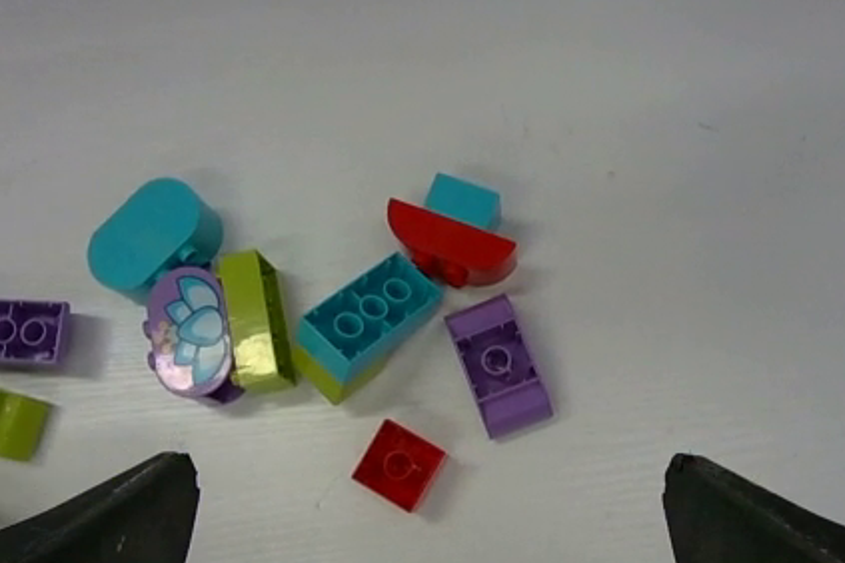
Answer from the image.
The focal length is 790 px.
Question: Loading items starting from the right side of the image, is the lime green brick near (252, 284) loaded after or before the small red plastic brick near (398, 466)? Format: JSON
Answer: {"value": "after"}

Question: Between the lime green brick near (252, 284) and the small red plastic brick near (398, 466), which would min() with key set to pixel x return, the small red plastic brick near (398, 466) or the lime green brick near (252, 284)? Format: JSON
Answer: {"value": "the lime green brick"}

